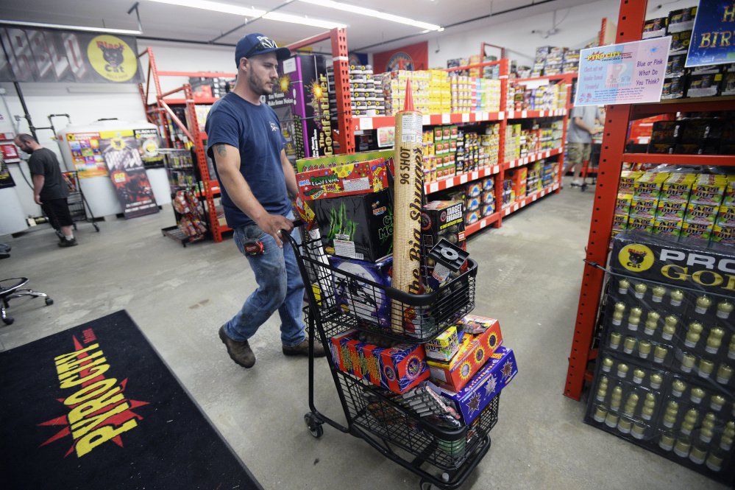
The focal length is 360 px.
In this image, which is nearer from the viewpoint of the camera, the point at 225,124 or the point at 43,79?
the point at 225,124

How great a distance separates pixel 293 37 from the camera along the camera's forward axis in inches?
473

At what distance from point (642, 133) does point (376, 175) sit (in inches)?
213

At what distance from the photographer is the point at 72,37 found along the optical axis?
7.36m

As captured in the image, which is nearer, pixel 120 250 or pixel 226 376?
pixel 226 376

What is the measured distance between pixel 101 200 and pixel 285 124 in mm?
6279

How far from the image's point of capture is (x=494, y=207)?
16.4 feet

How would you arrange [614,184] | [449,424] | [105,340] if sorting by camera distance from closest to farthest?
1. [449,424]
2. [614,184]
3. [105,340]

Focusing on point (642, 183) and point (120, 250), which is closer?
point (642, 183)

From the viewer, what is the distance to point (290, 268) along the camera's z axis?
2348 mm

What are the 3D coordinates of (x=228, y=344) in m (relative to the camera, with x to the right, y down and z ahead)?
(-0.88, 0.63, 2.30)

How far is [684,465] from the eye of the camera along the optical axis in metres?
1.54

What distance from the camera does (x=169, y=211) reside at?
8078 millimetres

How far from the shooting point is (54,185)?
5.55 m

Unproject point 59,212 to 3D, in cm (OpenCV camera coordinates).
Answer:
(-481, -51, 566)

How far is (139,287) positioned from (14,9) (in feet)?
24.9

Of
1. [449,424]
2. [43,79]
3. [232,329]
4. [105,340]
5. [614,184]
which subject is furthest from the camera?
[43,79]

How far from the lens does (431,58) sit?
13.6m

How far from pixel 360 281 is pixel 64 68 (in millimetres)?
9426

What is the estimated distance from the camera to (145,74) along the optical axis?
32.0ft

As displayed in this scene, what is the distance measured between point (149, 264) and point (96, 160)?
14.4ft

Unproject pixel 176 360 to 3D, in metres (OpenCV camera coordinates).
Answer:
(-1.36, 0.82, 2.58)

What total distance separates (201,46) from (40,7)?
4.28 metres
